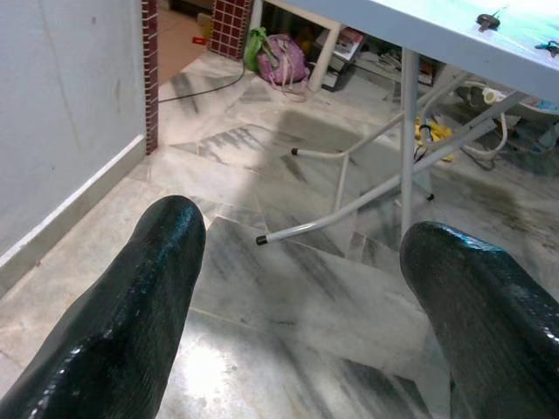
How far off is point (363, 354) from whoever took this picture? Depth: 92.5 cm.
Can you see whether point (113, 154) or point (472, 257) is farther from the camera? That's point (113, 154).
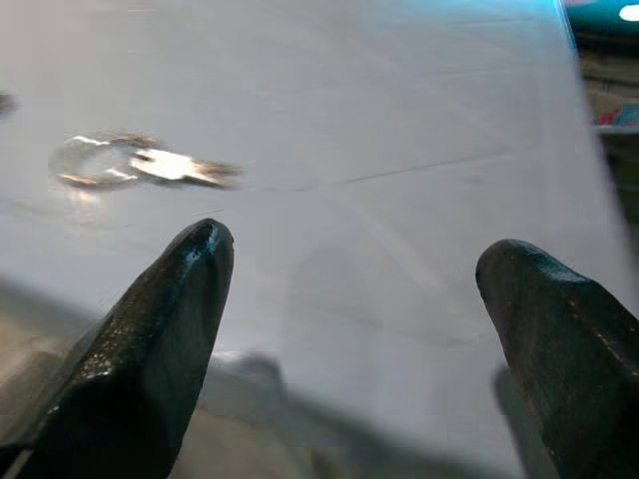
How far off is point (186, 254) from whoever took this picture? Depth: 8.0 cm.
Can you see whether point (239, 160) or point (540, 251) is farther from the camera? That's point (239, 160).
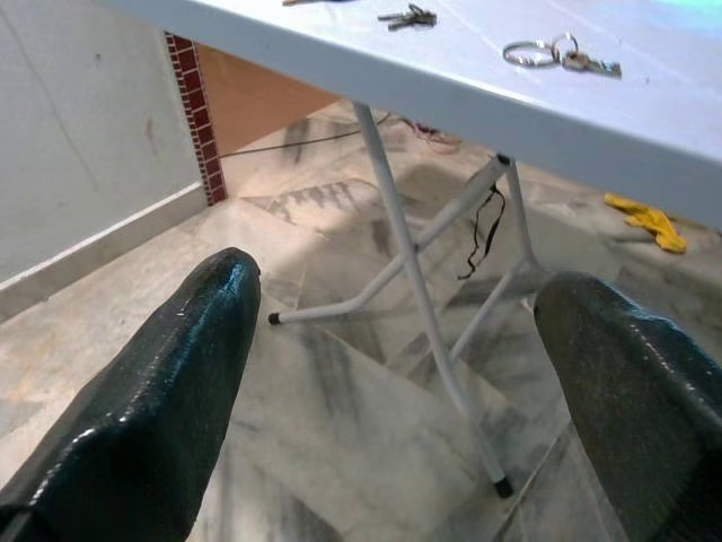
How far off is point (369, 330) from whoever took this picture? Depth: 106.3 cm.
Can you see whether point (658, 303) or point (164, 314) is farther from the camera? That's point (658, 303).
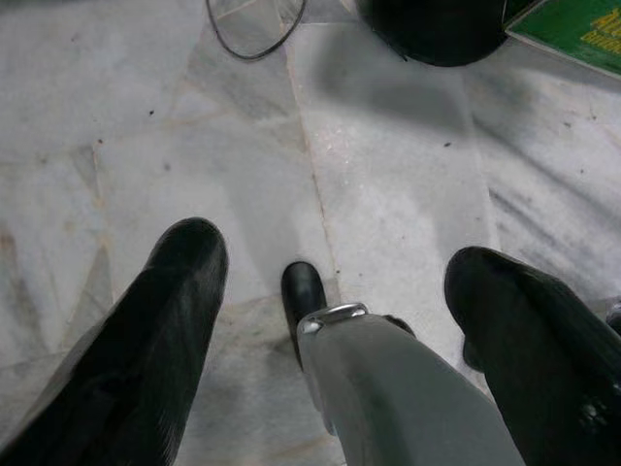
How far off is point (293, 62) from whoever took this picture? Depth: 63.7 cm.
Can you see whether point (267, 314) or point (211, 318) is farther from the camera? That's point (267, 314).
